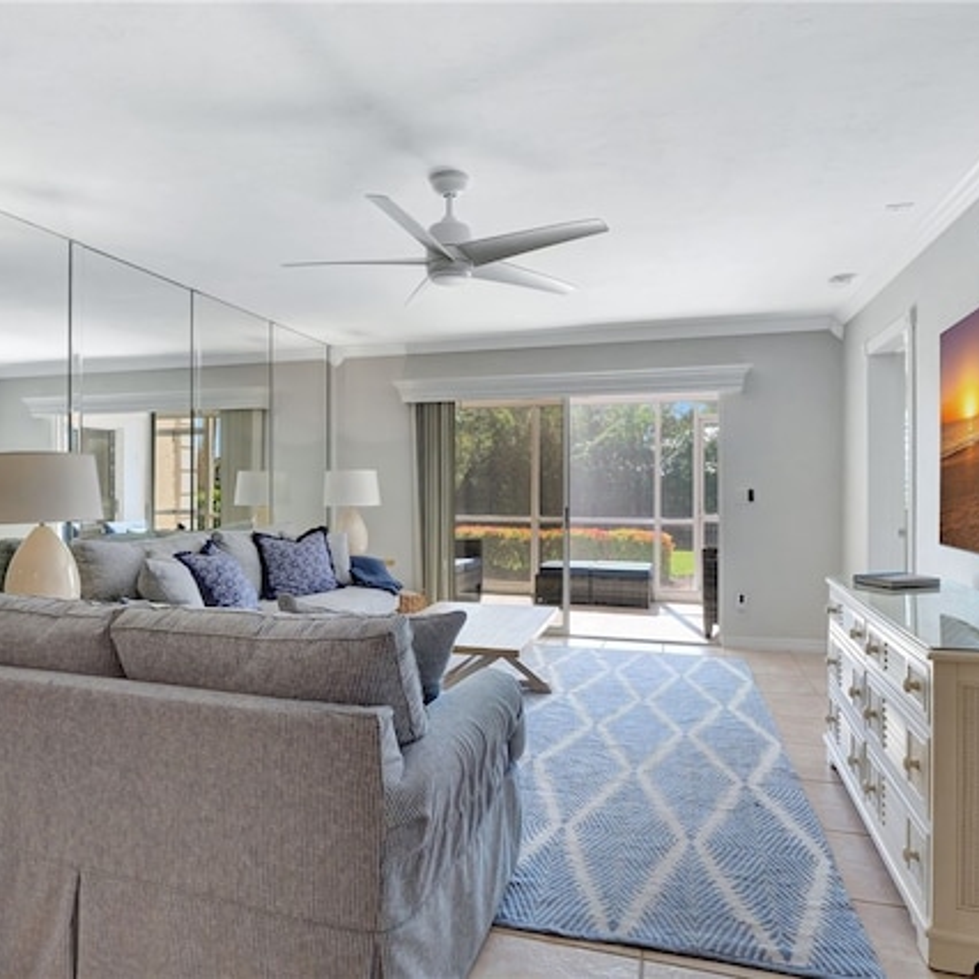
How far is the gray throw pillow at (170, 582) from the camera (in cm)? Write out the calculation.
Opposite edges: (136, 587), (199, 587)
Real size ≈ 32.4 cm
Size in the image = 199 − 136 = 63 px
Focal length ≈ 710 px
Distance = focal length × real size ÷ size in the image = 710 × 32.4 ÷ 63 = 365.1 cm
